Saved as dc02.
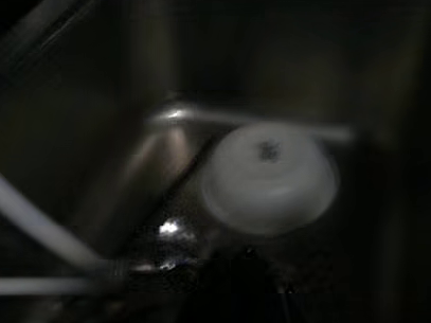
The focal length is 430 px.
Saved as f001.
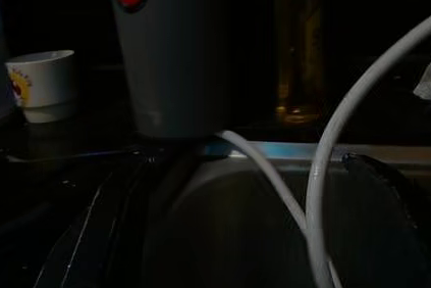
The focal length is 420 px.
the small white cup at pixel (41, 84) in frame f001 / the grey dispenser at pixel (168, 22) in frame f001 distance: 214 mm
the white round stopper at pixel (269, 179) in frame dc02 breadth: 139 mm
